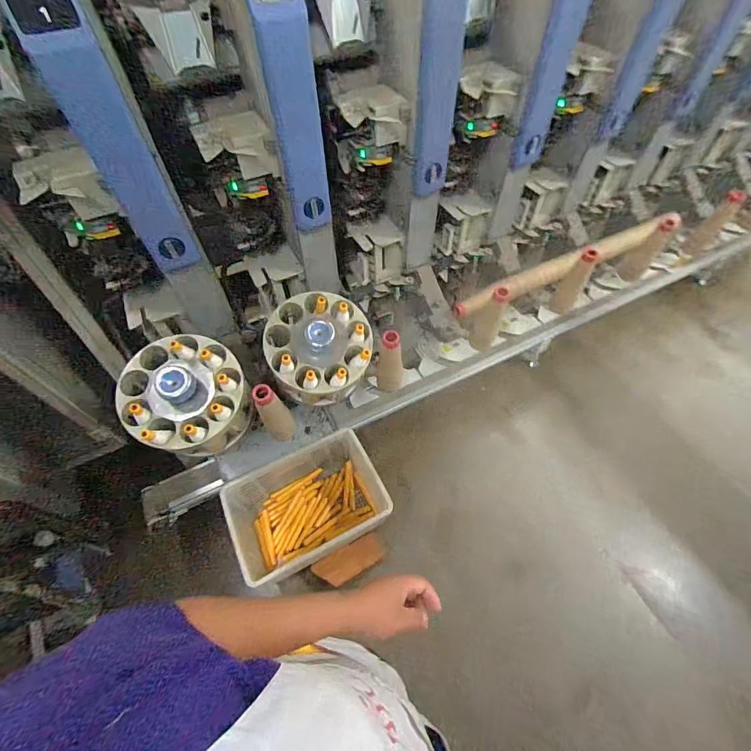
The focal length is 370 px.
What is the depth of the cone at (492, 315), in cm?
104.3
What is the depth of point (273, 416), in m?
0.822
